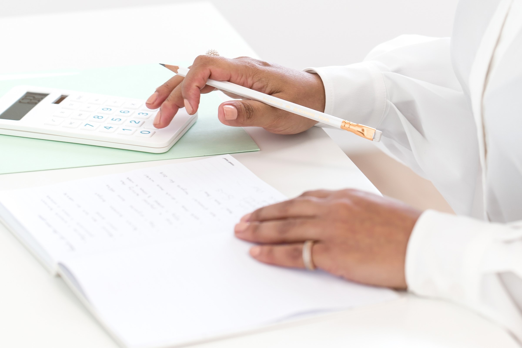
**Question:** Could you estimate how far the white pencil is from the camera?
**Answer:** 57.9 centimeters

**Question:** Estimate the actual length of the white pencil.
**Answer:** 17.5 centimeters

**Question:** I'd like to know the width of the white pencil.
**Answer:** 0.6 centimeters

